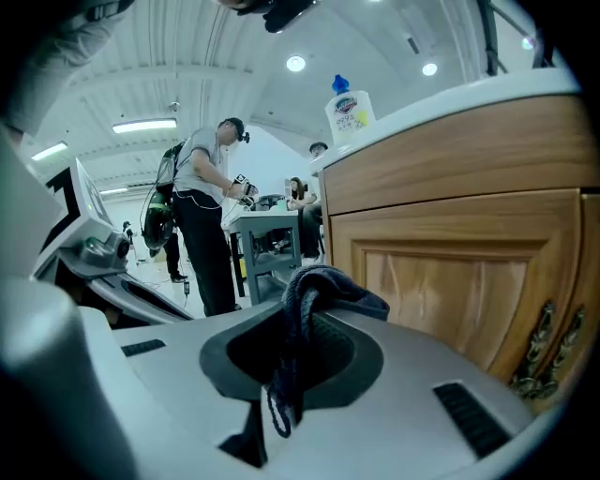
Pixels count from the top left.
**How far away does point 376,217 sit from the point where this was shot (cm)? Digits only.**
14.6

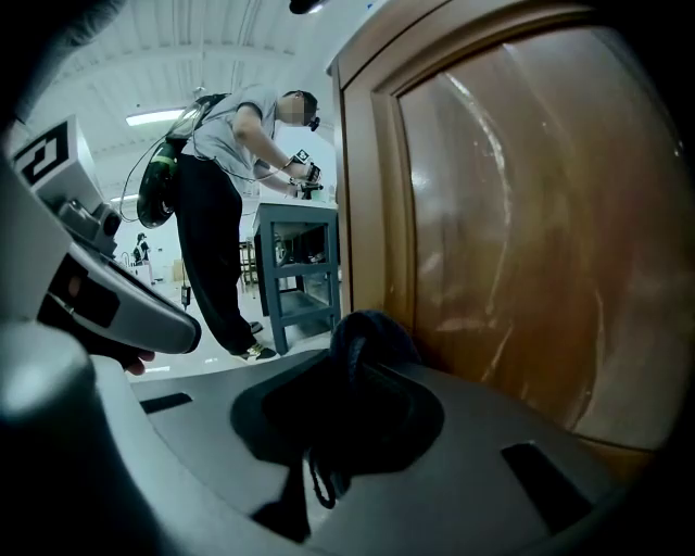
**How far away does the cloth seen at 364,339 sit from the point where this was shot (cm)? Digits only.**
9.0

